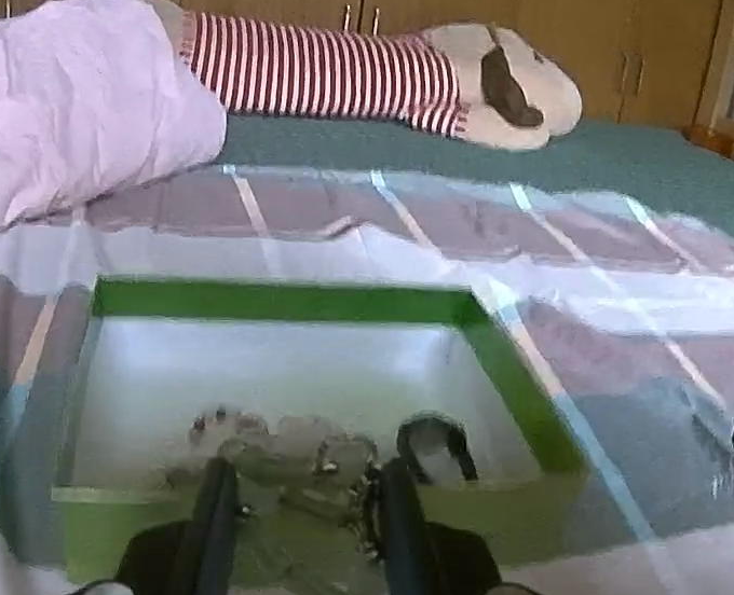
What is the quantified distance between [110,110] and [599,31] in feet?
4.234

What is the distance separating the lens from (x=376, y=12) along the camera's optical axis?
52.81 inches

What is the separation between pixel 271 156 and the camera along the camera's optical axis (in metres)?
0.933

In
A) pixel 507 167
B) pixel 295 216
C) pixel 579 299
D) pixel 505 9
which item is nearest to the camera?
pixel 579 299

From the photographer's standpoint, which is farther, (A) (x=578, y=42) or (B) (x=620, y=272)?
(A) (x=578, y=42)

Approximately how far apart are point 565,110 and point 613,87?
0.464 metres

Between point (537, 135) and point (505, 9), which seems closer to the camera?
point (537, 135)

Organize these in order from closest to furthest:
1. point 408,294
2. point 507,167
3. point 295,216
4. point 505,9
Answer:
point 408,294
point 295,216
point 507,167
point 505,9

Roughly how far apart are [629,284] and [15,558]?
0.685 m

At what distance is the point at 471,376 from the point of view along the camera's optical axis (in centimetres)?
48.1

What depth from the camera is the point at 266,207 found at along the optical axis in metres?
0.757

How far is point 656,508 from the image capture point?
42.0cm

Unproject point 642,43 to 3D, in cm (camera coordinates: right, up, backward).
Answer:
(74.3, 66.9, -156.6)

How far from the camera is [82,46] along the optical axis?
2.367 ft

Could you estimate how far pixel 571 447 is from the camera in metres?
0.356

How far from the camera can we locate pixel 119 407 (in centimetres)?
41.6

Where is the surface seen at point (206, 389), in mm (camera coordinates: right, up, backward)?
(-111, -64, -451)

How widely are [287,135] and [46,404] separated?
72.2 centimetres

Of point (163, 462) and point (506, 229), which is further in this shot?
point (506, 229)

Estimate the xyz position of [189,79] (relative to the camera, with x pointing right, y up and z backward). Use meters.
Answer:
(-0.224, 0.283, -0.801)

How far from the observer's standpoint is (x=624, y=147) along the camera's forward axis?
1386 mm

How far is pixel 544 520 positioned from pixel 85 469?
268 millimetres

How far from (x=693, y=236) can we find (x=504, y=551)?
2.400 ft
